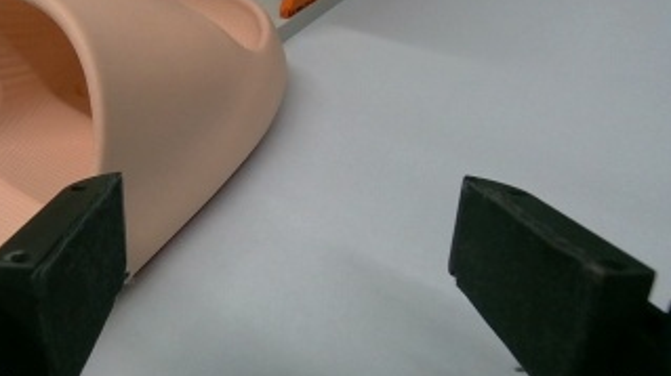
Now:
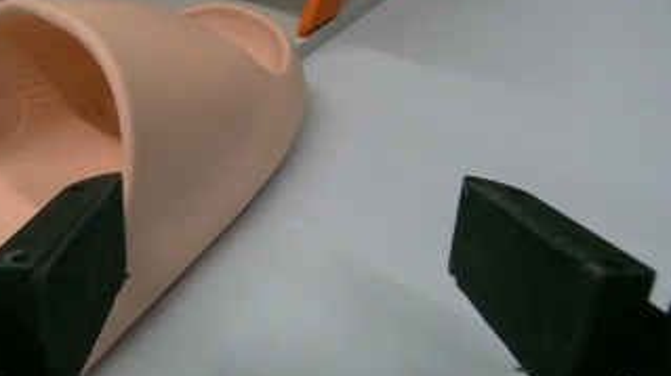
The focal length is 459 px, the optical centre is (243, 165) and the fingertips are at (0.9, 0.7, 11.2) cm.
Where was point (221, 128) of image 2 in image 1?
[196, 106]
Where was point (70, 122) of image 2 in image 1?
[47, 103]
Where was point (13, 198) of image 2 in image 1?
out of view
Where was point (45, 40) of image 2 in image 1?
[18, 19]
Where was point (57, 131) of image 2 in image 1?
[34, 112]
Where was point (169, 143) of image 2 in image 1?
[142, 121]
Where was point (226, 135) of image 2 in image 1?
[201, 113]
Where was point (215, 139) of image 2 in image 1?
[190, 118]
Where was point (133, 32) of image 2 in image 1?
[108, 10]
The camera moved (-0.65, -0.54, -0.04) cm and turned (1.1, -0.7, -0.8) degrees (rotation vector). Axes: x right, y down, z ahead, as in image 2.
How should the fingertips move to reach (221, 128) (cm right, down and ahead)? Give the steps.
In image 1: (196, 106)
Lens distortion: small
Without the rotation = (196, 106) rotated by (-1.1, 0.7, 0.8) degrees = (203, 114)
Disparity in x = 203 - 221 = -18 px
Pixels from centre = 203 - 243 = -40 px
Depth = (focal length · move right - pixels from centre · move ahead) / disparity = (459 · (-0.65) - (-40) · (-0.04)) / (-18) = (-298.35 - 1.6) / (-18) = -299.95 / (-18) = 16.7 cm
Right of the camera = (x - centre x) · depth / focal length = (221 - 243) · 16.7 / 459 = -0.8 cm
Down from the camera = (y - centre y) · depth / focal length = (128 - 165) · 16.7 / 459 = -1.3 cm
From the fingertips = (right, down, depth) - fingertips = (-0.8, -1.3, 16.7) - (0.9, 0.7, 11.2) = (-1.7, -2.0, 5.5) cm
Between the fingers? no
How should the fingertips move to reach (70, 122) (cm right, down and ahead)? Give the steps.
In image 1: (47, 103)
Lens distortion: small
Without the rotation = (47, 103) rotated by (-1.1, 0.7, 0.8) degrees = (55, 110)
Disparity in x = 55 - 70 = -15 px
Pixels from centre = 55 - 243 = -188 px
Depth = (focal length · move right - pixels from centre · move ahead) / disparity = (459 · (-0.65) - (-188) · (-0.04)) / (-15) = (-298.35 - 7.52) / (-15) = -305.87 / (-15) = 20.4 cm
Right of the camera = (x - centre x) · depth / focal length = (70 - 243) · 20.4 / 459 = -7.7 cm
Down from the camera = (y - centre y) · depth / focal length = (122 - 165) · 20.4 / 459 = -1.9 cm
From the fingertips = (right, down, depth) - fingertips = (-7.7, -1.9, 20.4) - (0.9, 0.7, 11.2) = (-8.6, -2.6, 9.2) cm
Between the fingers? no
